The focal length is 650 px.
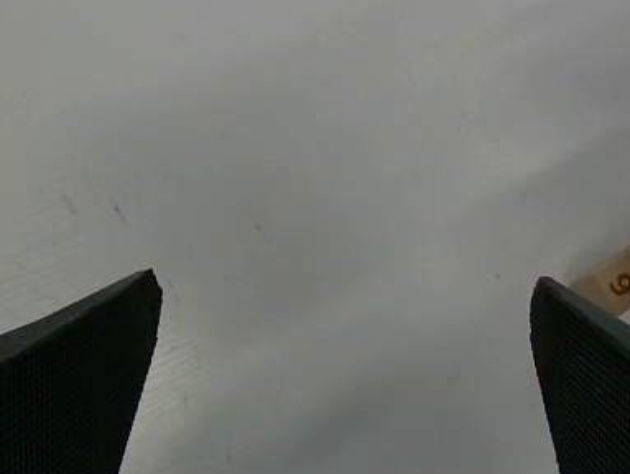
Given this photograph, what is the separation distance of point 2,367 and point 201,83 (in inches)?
14.20

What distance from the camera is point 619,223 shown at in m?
0.459

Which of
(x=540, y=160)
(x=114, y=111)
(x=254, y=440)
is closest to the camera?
(x=254, y=440)

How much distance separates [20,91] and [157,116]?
0.083m

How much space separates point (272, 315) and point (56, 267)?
0.423 feet

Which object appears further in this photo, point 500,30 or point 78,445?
point 500,30

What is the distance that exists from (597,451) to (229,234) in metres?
0.325

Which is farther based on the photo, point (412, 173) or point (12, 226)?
point (412, 173)

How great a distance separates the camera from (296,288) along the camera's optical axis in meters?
0.408

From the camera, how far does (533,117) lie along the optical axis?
46.9cm

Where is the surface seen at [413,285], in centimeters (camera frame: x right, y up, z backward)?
(6.5, -3.2, -42.1)

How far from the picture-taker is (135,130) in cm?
41.7

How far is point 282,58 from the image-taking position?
0.447 metres

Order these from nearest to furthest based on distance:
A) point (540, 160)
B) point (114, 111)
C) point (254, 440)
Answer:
1. point (254, 440)
2. point (114, 111)
3. point (540, 160)

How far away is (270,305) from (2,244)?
0.523ft

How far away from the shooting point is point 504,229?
0.442 metres

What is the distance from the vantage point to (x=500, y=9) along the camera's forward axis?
489 millimetres

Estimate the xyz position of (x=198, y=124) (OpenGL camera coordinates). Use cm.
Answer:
(-7.5, 7.4, -42.5)

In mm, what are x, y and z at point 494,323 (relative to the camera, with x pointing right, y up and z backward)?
(120, -57, -424)

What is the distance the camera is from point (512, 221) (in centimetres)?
44.5

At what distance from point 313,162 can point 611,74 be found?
25.7 cm

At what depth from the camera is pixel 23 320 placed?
37.9cm
